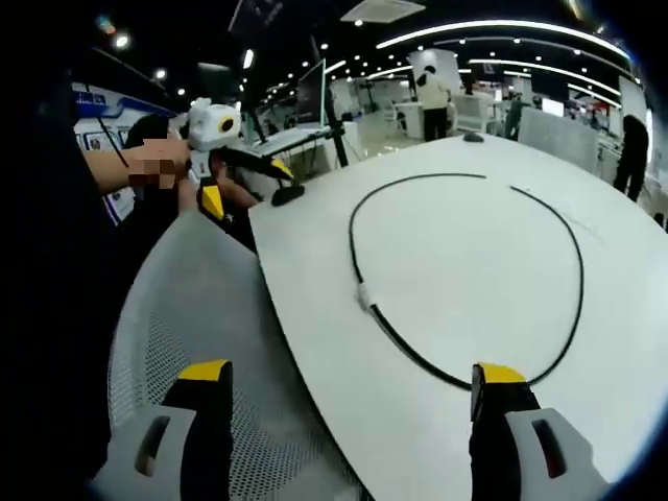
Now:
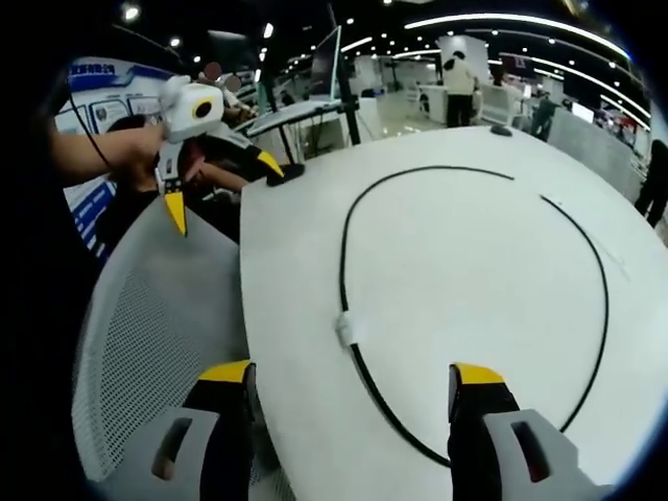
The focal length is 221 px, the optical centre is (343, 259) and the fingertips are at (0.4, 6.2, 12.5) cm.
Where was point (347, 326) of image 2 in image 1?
[365, 291]
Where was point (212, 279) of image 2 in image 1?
[238, 287]
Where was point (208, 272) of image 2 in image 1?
[233, 282]
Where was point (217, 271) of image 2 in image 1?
[241, 280]
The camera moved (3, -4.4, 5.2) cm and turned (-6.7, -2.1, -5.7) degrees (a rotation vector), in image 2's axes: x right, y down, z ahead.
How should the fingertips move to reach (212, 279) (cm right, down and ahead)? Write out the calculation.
Match in image 1: (238, 287)
Lens distortion: too large to triangulate
Depth by eye: about 27.0 cm
Right of the camera: about -18.4 cm
Down from the camera: about 2.8 cm
Offset = (right, down, depth) - fingertips = (-18.4, 2.8, 27.0) - (0.4, 6.2, 12.5) = (-18.8, -3.4, 14.5) cm
Between the fingers? no
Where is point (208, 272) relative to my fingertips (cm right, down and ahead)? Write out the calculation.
Match in image 1: (233, 282)
Lens distortion: too large to triangulate
Depth by eye: about 26.9 cm
Right of the camera: about -19.1 cm
Down from the camera: about 1.9 cm
Offset = (right, down, depth) - fingertips = (-19.1, 1.9, 26.9) - (0.4, 6.2, 12.5) = (-19.5, -4.3, 14.4) cm
Between the fingers? no
